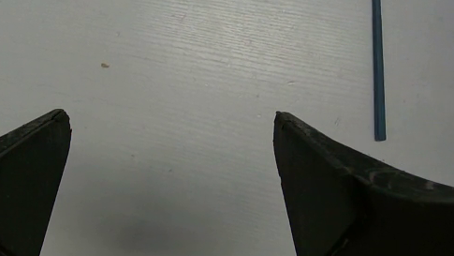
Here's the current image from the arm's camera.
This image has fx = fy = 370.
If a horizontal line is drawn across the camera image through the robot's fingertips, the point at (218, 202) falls below it.
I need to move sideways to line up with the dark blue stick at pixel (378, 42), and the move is 166 mm to the right.
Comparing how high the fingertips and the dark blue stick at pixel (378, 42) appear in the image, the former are lower.
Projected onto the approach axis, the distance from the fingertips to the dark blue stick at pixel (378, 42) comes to 134 mm.
